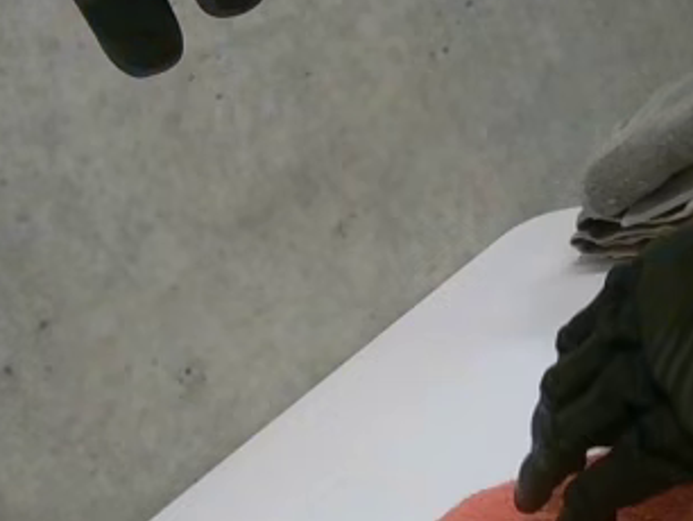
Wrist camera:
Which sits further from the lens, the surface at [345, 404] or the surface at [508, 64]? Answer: The surface at [508, 64] is further away.
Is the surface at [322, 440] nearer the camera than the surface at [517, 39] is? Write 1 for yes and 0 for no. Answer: 1
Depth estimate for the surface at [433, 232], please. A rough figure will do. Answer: Roughly 922 mm.
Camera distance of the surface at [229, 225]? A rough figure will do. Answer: Approximately 780 mm.
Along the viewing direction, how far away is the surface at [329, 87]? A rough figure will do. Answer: 862 mm, roughly.
